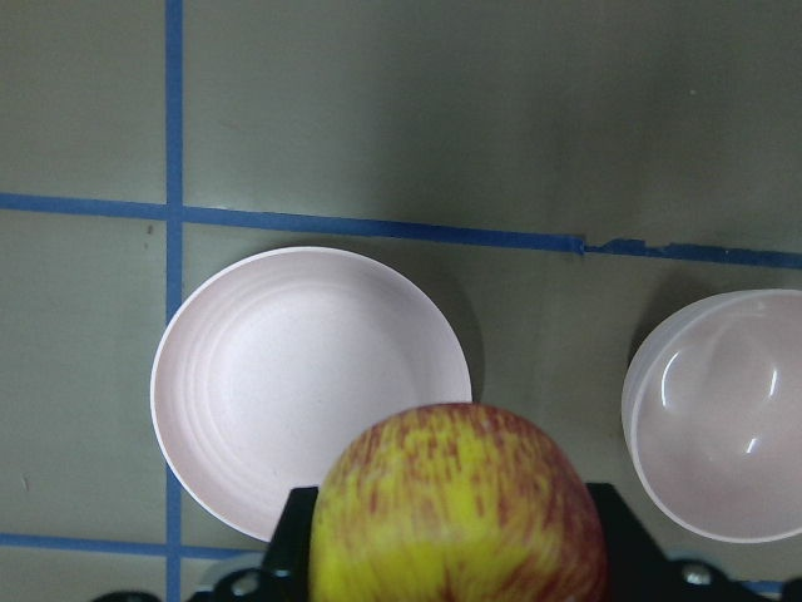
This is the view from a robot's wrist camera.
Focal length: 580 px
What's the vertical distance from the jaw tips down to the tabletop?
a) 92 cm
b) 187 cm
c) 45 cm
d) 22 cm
d
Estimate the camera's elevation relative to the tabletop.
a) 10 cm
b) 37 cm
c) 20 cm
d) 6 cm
b
